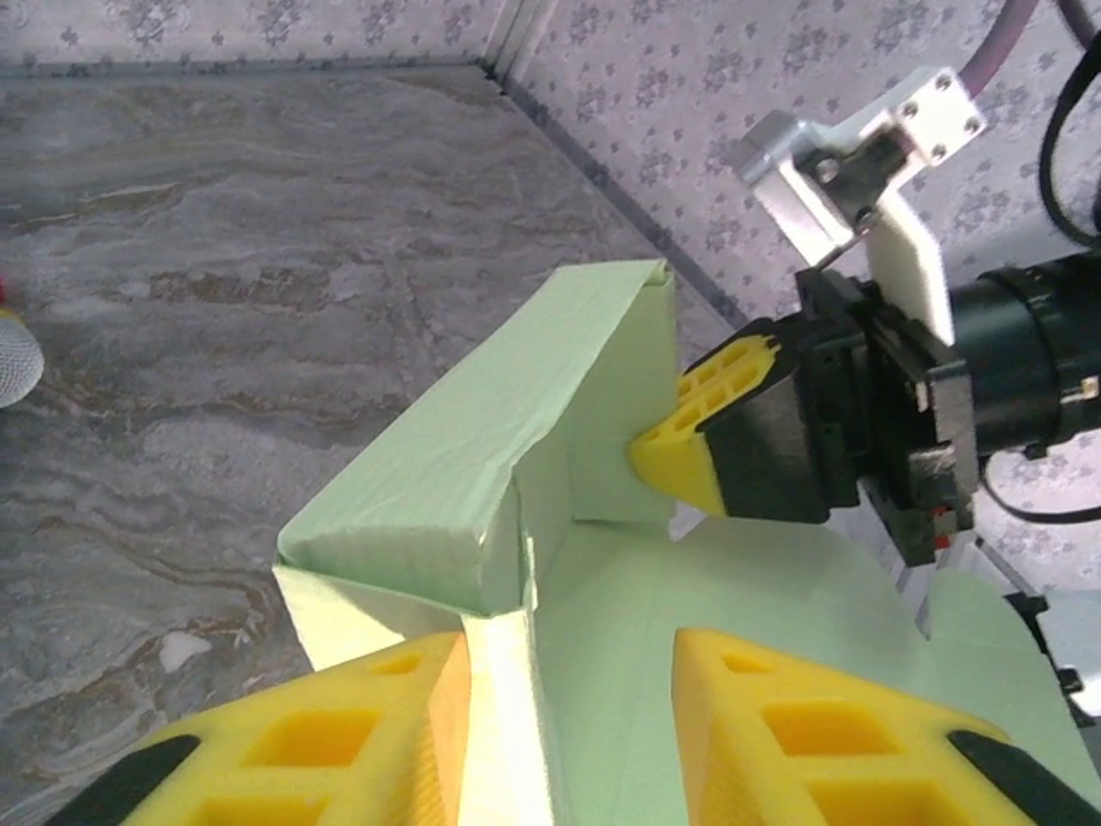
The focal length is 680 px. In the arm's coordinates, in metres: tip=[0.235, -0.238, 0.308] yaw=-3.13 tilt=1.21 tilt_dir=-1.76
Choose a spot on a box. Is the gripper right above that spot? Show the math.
Box: pixel (518, 432)
Going straight down, the gripper lands at: (530, 695)
Gap right in the picture: about -0.009 m
Gap up in the picture: about 0.040 m
Picture right, in the arm's axes = (cos(yaw), sin(yaw)) = (cos(-3.13), sin(-3.13)) = (-1.000, -0.012)
Picture up, in the arm's axes = (-sin(yaw), cos(yaw)) = (0.012, -1.000)
Move = gap right * picture right + gap up * picture up = -0.009 * (-1.000, -0.012) + 0.040 * (0.012, -1.000) = (0.009, -0.040) m
Goal = tip + move = (0.235, -0.238) + (0.009, -0.040) = (0.244, -0.278) m
Length of the move = sqrt(0.009^2 + (-0.040)^2) = 0.041 m
Lined up (within 0.02 m)? 0.041 >= 0.02, so no
